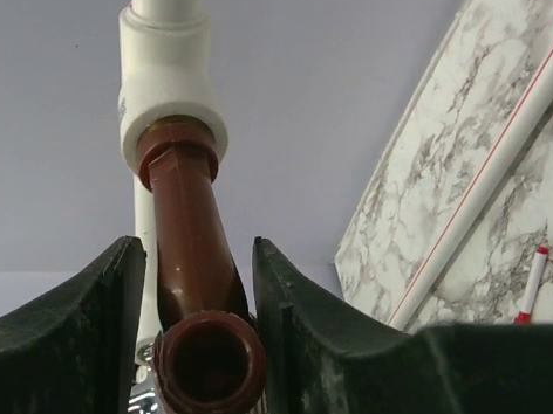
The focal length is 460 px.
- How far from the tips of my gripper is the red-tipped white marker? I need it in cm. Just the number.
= 44.6
